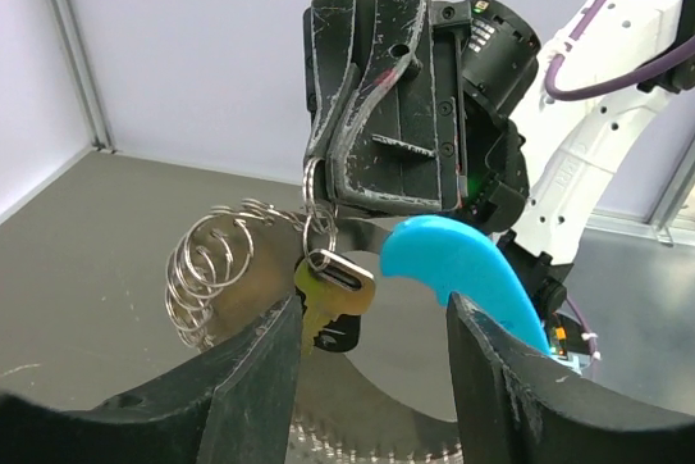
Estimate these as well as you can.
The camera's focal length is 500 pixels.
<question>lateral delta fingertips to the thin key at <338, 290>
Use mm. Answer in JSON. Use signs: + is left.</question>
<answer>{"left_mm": 10}</answer>
